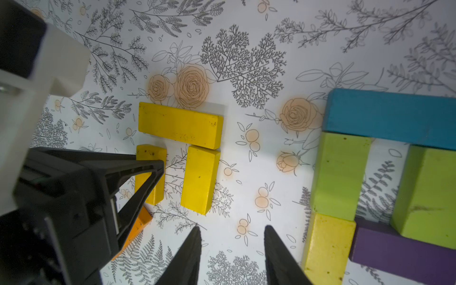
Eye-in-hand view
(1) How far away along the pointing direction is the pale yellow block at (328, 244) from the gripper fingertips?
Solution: ~1.9 centimeters
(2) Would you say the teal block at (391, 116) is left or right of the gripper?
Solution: right
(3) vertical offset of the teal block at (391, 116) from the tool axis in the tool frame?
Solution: 5.5 centimeters up
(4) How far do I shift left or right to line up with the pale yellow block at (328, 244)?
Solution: 7.8 centimeters right
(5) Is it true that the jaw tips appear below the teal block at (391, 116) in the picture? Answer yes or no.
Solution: yes
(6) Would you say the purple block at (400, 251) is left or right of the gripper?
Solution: right
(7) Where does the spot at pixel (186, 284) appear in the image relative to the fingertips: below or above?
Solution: below
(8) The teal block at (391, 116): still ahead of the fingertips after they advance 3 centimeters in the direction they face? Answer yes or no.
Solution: yes
